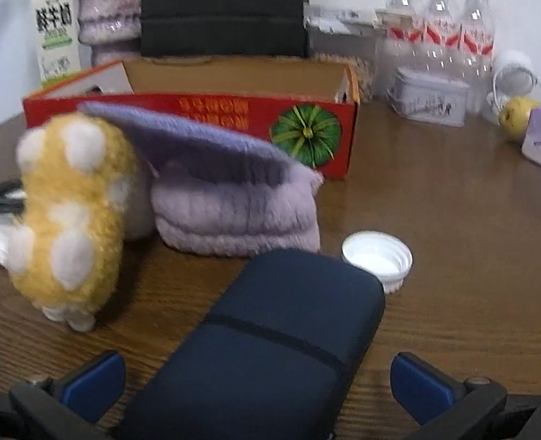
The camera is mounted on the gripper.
Is the navy case @ 263,356 less than 10in out from the lens?
yes
camera to the surface at 1,87 distance pls
about 31.2in
Camera-to-surface at 527,206 range?
about 13.5in
Based on this photo, what's the distance between the surface at 235,99 and the navy case @ 263,356?
about 9.3in
Need depth of the surface at 431,25 from the camera.
about 22.2in
which one closer to camera, the surface at 473,213 or the surface at 347,268?
the surface at 347,268
What's the distance from my viewpoint to the surface at 386,401?
about 6.5in
